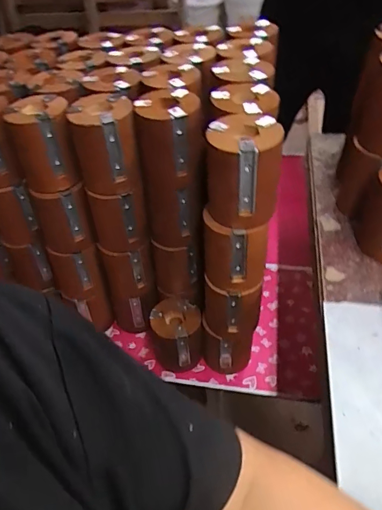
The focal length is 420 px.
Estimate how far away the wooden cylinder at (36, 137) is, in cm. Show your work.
Edge pixels: (32, 95), (47, 193)
Physical size ≈ 13.1 cm
Size in pixels = √((47 - 32)² + (193 - 95)²) = 99 px
Depth = focal length × physical size / size in pixels = 420 × 13.1 / 99 = 55.6 cm
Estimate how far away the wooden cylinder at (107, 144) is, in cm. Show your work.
Edge pixels: (97, 94), (109, 195)
Physical size ≈ 13.1 cm
Size in pixels = √((109 - 97)² + (195 - 94)²) = 102 px
Depth = focal length × physical size / size in pixels = 420 × 13.1 / 102 = 53.9 cm
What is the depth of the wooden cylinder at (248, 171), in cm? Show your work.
Edge pixels: (244, 114), (244, 229)
Physical size ≈ 12.8 cm
Size in pixels = 229 - 114 = 115 px
Depth = focal length × physical size / size in pixels = 420 × 12.8 / 115 = 46.7 cm
